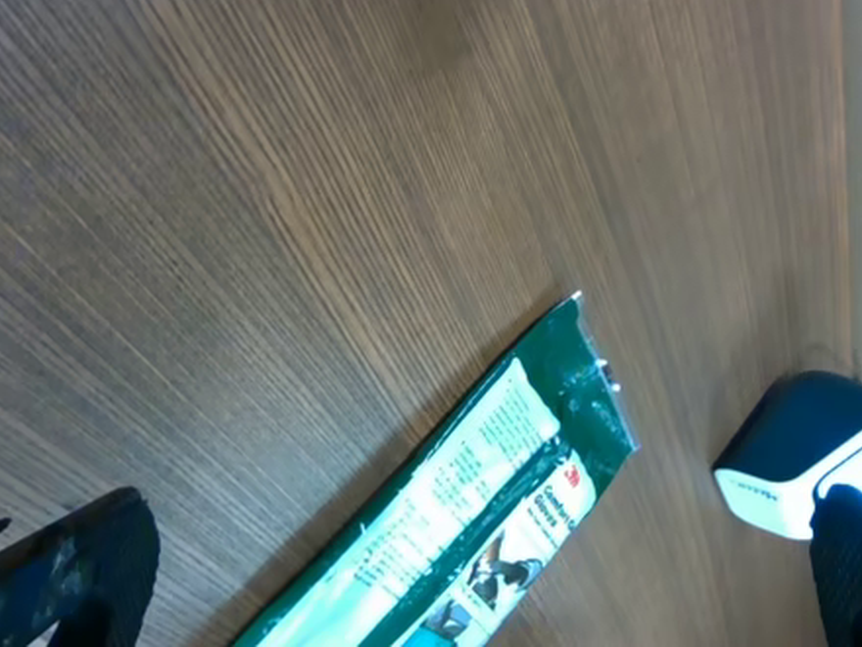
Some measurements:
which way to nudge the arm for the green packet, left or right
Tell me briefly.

Left for the green packet.

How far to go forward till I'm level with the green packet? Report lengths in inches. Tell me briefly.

About 5.0 inches along the axis.

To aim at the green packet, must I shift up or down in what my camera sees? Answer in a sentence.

It's down.

